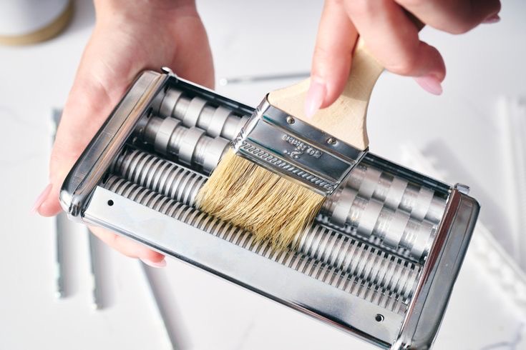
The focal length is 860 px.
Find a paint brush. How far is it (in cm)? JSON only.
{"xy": [292, 156], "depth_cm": 39.5}
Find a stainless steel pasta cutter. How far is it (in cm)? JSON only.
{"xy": [326, 263], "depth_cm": 40.1}
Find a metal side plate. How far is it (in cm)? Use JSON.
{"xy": [242, 268], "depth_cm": 38.9}
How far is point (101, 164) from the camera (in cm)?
40.1
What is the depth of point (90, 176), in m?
0.397
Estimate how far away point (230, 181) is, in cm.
40.6
